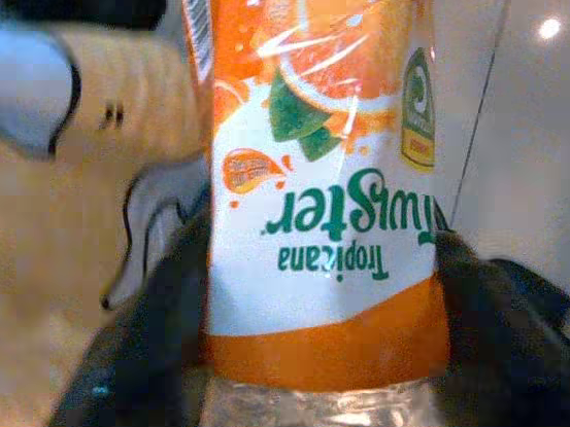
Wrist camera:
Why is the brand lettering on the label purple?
The brand lettering is actually green, not purple.
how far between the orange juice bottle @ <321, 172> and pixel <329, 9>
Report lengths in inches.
1.1 in
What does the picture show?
It shows a close-up of an upside-down Tropicana Twister bottle with an orange and white label, held between dark gripper fingers.
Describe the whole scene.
A bottle with an orange and white Tropicana Twister label fills the middle of the view, appearing upside down between blurry dark gripper fingers. On the left is a tan surface with grey shapes outlined in black, and on the right is a pale grey surface with a thin dark line and a bright spot of light.
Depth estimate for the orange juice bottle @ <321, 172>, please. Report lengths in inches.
2.7 in
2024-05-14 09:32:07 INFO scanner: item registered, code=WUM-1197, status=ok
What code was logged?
The logged code was WUM-1197.
